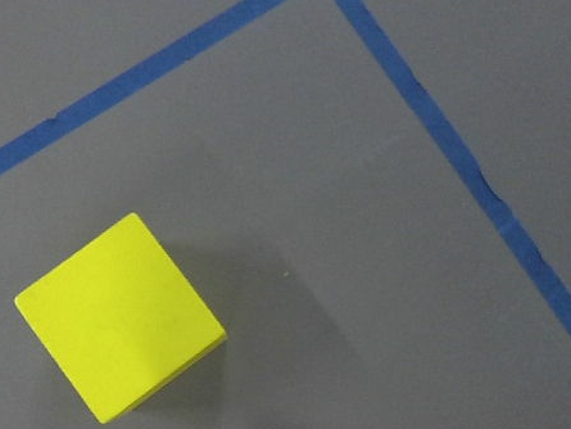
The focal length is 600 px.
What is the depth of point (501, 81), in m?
0.252
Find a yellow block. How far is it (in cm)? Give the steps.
Position in the image: (116, 314)
Edges: (74, 255), (166, 381)
Span in pixels = √((166 - 74)² + (381 - 255)²) = 156 px
True span ≈ 5.0 cm
Distance from the camera = focal length · true span / span in pixels = 600 · 5.0 / 156 = 19.2 cm
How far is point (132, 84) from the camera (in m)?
0.250
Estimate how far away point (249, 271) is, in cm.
24.6
